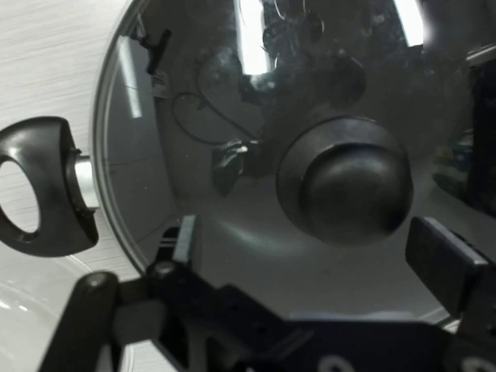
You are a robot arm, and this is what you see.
Prompt: What depth does the camera see the dark knob at? Tell me briefly.
Response: 14.9 cm or so.

Prompt: Measure the width of the dark knob from the image. Tell me briefly.
Response: About 5.5 cm across.

